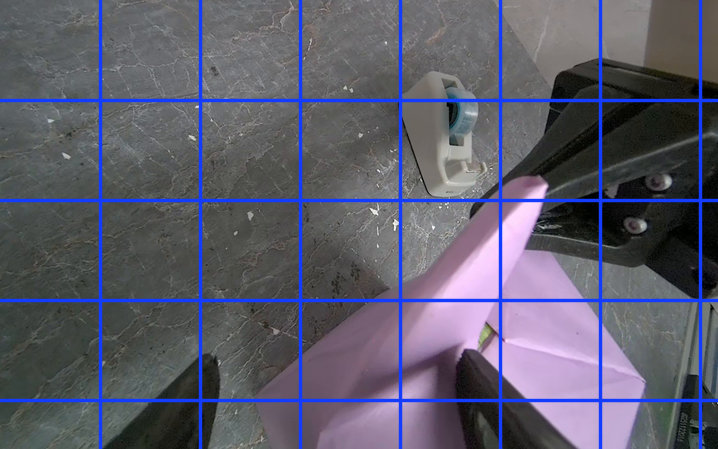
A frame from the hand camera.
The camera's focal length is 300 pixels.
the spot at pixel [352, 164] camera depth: 11.0 inches
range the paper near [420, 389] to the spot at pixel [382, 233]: 7.4 inches
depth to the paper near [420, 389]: 3.5 inches
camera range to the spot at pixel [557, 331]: 5.0 inches
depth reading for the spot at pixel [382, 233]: 10.7 inches
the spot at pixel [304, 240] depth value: 9.1 inches
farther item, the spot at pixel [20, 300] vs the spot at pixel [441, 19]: the spot at pixel [441, 19]
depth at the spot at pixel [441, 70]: 16.1 inches
